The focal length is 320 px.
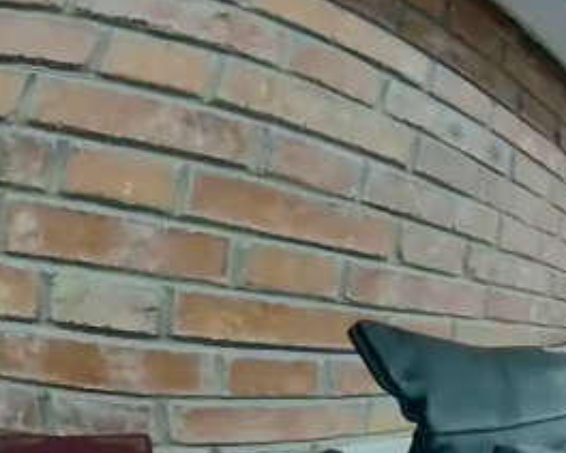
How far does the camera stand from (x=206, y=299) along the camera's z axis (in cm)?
34.1

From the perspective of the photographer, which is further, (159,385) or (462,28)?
(462,28)

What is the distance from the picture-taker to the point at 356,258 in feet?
1.231

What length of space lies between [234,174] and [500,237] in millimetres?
389

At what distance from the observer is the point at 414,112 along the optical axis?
1.304 feet

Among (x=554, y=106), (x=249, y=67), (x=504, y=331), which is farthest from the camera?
(x=554, y=106)

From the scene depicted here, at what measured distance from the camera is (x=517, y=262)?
436 millimetres

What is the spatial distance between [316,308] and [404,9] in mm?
405

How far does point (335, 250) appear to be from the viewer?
0.370m

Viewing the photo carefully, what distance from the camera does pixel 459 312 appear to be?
407mm

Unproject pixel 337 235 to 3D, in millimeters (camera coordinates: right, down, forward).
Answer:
(60, 9, 371)

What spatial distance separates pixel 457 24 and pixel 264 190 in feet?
1.234

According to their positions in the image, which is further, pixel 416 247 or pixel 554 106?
pixel 554 106

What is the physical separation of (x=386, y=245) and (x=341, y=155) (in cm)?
11.9

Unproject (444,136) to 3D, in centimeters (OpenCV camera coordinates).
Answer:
(20.8, -13.2, 40.6)

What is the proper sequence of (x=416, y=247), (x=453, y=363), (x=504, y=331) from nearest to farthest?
1. (x=453, y=363)
2. (x=416, y=247)
3. (x=504, y=331)

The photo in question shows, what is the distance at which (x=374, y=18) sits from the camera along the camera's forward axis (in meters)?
0.388

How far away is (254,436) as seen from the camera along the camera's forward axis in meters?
0.343

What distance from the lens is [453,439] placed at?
0.098 m

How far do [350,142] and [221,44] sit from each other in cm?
17.4

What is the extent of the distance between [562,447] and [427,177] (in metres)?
0.353

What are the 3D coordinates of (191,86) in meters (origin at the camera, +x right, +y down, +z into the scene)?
(-0.096, -0.138, 0.346)

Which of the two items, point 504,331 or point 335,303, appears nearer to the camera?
point 335,303
